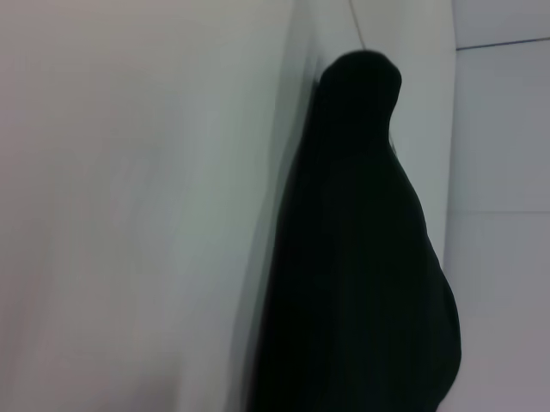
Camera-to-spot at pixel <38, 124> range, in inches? 5.1 in.
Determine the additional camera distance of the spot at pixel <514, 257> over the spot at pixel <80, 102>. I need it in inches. 29.7 in.
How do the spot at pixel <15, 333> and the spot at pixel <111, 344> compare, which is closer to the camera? The spot at pixel <15, 333>.
